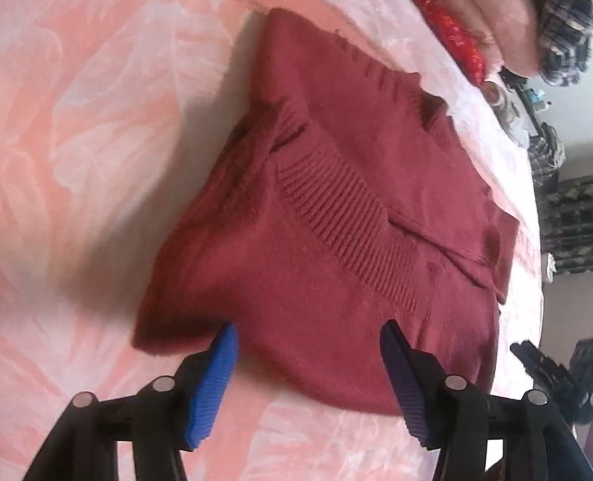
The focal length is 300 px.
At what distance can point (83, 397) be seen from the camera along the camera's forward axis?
0.063 meters

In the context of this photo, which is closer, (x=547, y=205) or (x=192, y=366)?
(x=192, y=366)

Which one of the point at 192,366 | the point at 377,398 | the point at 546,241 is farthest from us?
the point at 546,241

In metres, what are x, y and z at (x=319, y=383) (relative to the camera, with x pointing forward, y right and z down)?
(0.206, 0.017, 0.109)

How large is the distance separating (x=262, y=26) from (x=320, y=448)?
1.353 feet

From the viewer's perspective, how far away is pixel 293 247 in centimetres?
20.5

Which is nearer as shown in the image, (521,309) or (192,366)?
(192,366)

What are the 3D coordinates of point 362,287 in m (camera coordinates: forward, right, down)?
(0.241, 0.055, 0.040)

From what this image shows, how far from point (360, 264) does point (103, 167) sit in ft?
0.689

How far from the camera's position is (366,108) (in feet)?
0.913

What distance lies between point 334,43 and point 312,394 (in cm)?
34.7

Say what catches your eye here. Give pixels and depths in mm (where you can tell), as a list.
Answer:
- plaid garment (555, 4)
- pink leaf-patterned blanket (45, 139)
- dark red knitted sweater (348, 220): 241 mm

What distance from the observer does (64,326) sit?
0.133m

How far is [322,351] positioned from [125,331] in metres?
0.140

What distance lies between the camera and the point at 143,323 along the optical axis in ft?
0.521

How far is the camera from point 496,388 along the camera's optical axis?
0.411 meters

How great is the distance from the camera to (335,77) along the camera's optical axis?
0.858 ft

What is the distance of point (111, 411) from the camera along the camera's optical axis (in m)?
0.062
